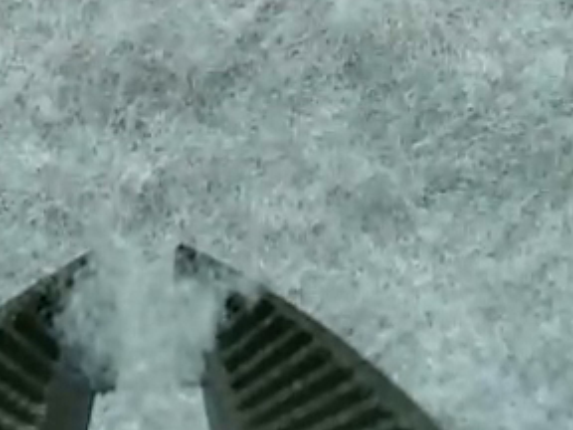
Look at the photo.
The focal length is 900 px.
- camera-to-point at (339, 311) distance: 161 mm
- true distance the point at (122, 118) to the point at (339, 311): 53 mm
- camera range to the point at (347, 273): 163 mm
